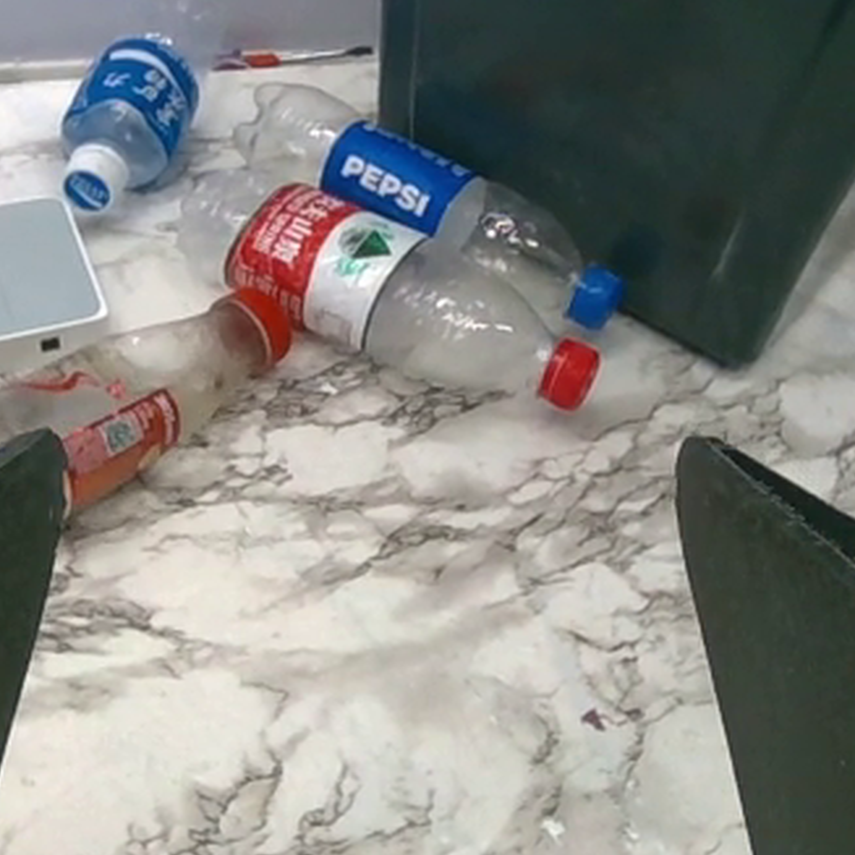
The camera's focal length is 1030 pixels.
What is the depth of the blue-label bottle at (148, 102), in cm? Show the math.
Physical size ≈ 6.1 cm
Edge pixels: (86, 75), (189, 121)
Apparent size = sqrt((189 - 86)^2 + (121 - 75)^2) = 113 px
Distance = focal length * physical size / apparent size = 1030 * 6.1 / 113 = 55.6 cm
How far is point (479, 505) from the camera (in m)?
0.46
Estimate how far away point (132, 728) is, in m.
0.37
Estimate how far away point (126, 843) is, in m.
0.34
